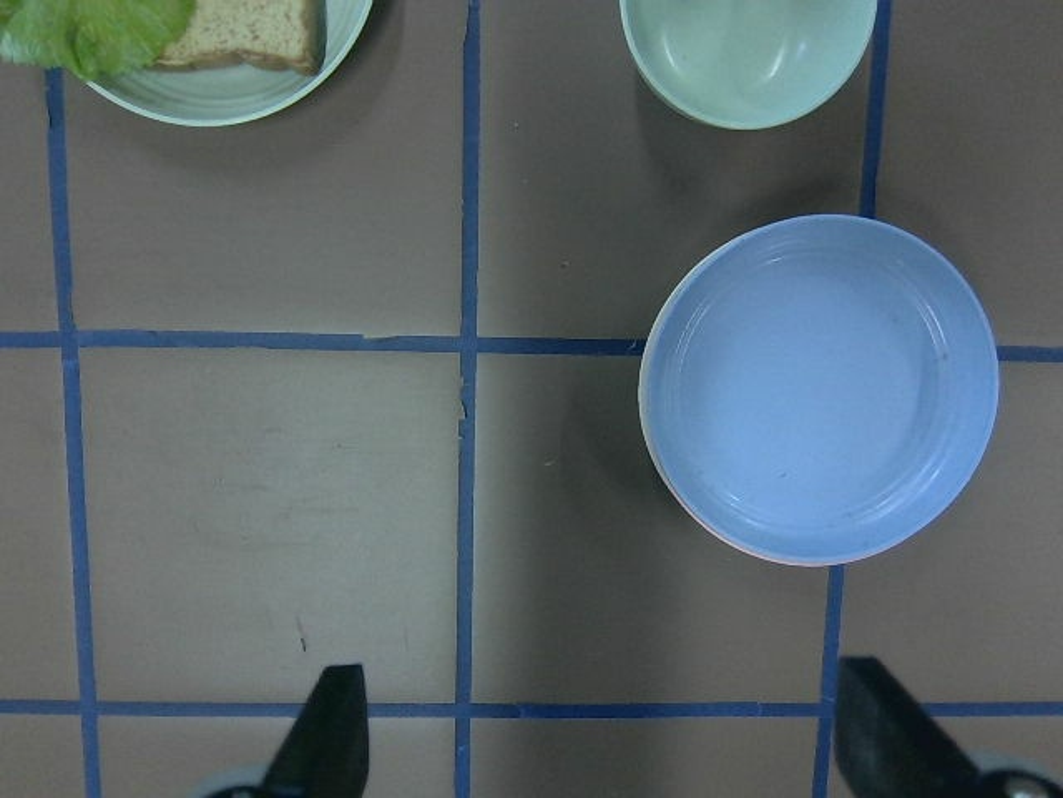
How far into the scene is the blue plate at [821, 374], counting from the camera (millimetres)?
about 477 millimetres

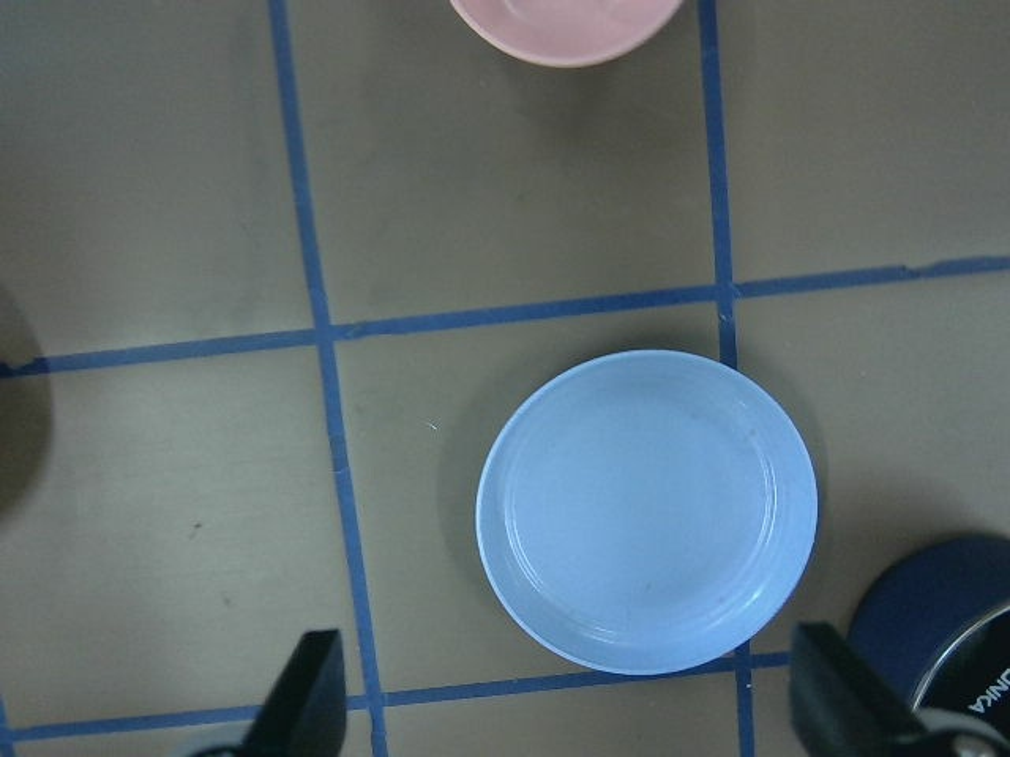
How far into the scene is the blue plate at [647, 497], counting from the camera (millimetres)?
about 449 millimetres

